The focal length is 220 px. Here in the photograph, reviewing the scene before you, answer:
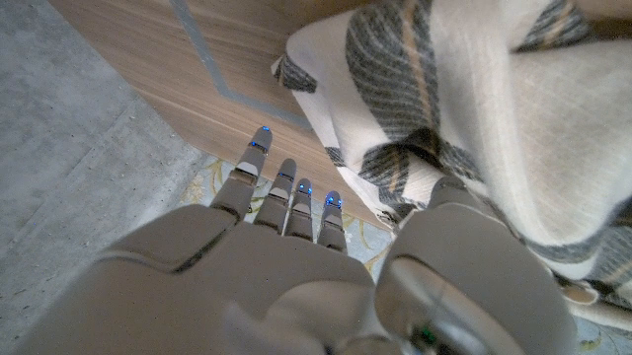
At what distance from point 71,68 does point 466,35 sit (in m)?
0.455

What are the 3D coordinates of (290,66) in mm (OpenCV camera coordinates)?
(-21, -79, 157)

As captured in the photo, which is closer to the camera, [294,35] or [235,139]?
[294,35]

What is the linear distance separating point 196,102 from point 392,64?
0.302 meters

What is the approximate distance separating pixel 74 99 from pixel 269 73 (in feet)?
1.048

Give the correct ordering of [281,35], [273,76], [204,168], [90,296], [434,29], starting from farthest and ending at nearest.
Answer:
[204,168], [273,76], [281,35], [434,29], [90,296]

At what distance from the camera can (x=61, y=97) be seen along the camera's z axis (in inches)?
11.70

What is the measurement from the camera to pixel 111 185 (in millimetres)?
397

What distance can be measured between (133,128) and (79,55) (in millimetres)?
121

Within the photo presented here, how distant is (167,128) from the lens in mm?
461

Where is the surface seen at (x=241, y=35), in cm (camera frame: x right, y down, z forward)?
(-6.4, -11.2, 17.8)

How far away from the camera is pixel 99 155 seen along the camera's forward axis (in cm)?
36.2

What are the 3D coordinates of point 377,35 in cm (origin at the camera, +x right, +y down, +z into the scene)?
(2.6, -6.3, 9.9)

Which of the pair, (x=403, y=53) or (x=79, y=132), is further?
(x=79, y=132)

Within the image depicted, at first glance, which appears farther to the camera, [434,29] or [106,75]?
[106,75]

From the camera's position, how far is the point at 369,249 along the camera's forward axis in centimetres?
44.7

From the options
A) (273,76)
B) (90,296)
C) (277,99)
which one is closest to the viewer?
(90,296)

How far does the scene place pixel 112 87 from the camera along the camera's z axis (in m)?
0.346

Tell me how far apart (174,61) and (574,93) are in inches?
12.89

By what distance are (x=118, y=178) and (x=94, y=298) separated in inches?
19.07

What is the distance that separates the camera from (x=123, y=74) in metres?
0.337

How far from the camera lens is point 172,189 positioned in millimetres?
509

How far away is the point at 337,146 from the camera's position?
248 millimetres
